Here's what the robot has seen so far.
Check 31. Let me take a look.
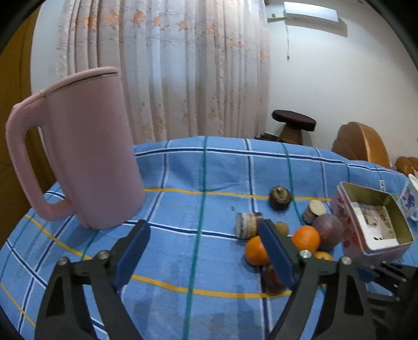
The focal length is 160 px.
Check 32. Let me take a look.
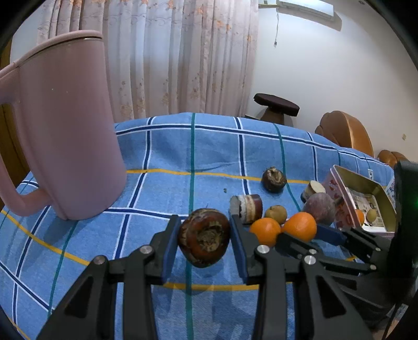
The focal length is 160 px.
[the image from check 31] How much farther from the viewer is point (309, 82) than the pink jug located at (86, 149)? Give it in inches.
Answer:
57.7 inches
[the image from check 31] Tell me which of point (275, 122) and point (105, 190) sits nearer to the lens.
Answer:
point (105, 190)
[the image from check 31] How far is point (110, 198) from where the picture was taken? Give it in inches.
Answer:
7.5 inches
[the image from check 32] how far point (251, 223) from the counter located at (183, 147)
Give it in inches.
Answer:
6.0 inches
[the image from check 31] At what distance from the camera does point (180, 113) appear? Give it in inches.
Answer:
41.1 inches
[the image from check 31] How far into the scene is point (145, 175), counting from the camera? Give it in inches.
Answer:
11.8 inches
